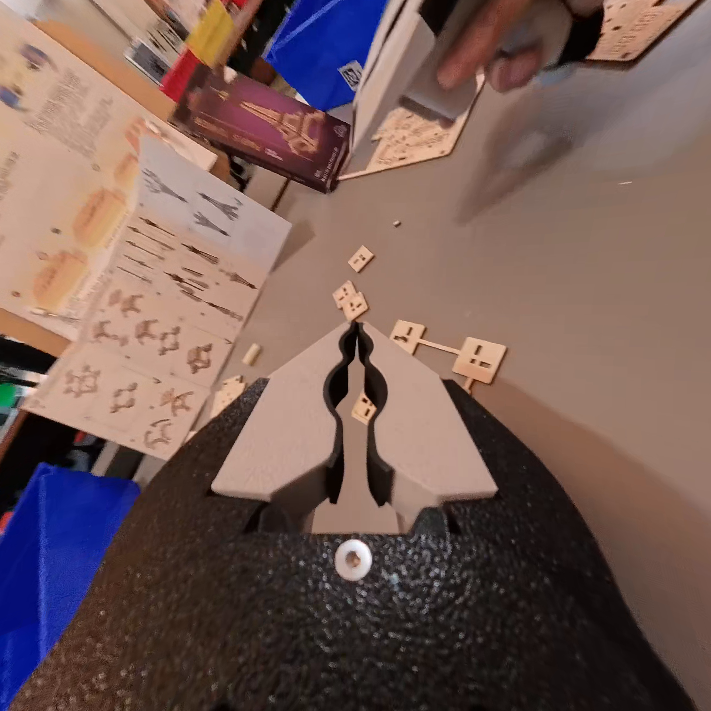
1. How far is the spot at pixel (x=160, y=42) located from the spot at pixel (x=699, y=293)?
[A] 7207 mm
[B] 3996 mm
A
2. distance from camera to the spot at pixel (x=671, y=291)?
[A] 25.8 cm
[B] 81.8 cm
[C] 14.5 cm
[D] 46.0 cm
C
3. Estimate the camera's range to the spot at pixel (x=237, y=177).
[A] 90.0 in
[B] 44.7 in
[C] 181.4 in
A
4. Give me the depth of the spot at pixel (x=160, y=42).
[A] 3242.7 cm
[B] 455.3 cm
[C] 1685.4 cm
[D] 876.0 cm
B
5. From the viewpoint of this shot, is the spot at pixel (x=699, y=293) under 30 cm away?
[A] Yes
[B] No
A
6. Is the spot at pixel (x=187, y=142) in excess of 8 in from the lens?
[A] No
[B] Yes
B
